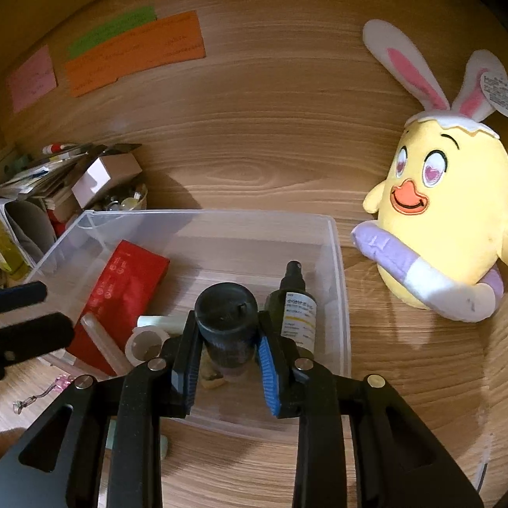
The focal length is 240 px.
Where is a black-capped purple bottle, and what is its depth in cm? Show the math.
Pixel: (226, 317)
Edge pixels: (202, 336), (258, 322)
Size in pixels = sqrt((258 - 202)**2 + (336 - 322)**2) = 58 px
Physical size ~ 2.5 cm
Distance from the camera = focal length * physical size / size in pixels = 240 * 2.5 / 58 = 10.3 cm
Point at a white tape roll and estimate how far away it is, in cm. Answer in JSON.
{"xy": [146, 344], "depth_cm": 18.0}
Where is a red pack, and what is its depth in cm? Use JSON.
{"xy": [128, 289], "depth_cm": 21.2}
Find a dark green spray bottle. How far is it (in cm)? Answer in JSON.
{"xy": [297, 317], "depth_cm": 15.6}
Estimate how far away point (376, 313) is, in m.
0.19
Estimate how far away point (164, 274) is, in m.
0.24
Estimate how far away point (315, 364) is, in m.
0.08
